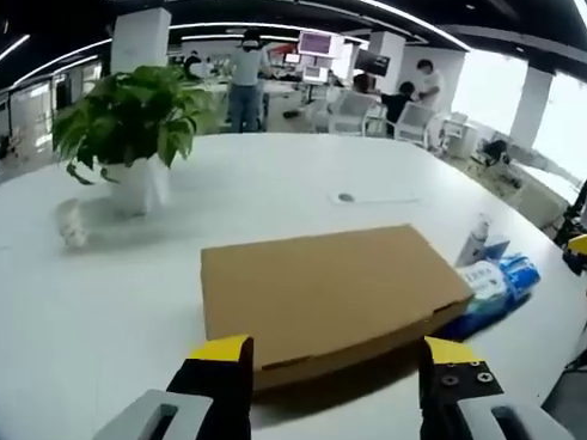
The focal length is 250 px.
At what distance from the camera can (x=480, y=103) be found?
386.8cm

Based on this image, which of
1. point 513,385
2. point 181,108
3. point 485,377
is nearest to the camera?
point 485,377

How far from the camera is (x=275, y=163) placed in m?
0.757

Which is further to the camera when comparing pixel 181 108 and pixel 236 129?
pixel 236 129

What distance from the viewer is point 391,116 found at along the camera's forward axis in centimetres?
307.4

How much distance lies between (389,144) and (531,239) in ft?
2.562

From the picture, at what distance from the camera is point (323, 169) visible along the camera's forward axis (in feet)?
2.454

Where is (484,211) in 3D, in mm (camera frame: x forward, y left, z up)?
(642, -604, 39)

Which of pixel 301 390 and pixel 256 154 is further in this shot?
pixel 256 154

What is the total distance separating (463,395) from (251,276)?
0.734 feet

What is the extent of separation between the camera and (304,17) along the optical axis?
5.079 metres

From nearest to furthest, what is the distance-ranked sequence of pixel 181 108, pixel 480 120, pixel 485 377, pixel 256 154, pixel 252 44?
pixel 485 377 → pixel 181 108 → pixel 256 154 → pixel 252 44 → pixel 480 120

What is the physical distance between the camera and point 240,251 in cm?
28.3

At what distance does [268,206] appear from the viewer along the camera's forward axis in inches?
21.46

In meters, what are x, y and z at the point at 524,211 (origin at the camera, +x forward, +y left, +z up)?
(1.769, -2.297, 0.137)

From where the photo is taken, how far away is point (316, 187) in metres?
0.639

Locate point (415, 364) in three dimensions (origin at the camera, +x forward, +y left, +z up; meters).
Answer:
(0.254, -0.148, -0.181)

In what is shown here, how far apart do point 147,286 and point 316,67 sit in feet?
12.101

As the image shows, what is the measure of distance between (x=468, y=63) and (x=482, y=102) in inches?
44.97

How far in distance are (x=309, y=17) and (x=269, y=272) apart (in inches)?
284.84

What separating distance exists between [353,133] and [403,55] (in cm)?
539.3

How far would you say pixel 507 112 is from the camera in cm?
327.8

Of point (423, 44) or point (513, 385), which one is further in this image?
point (423, 44)
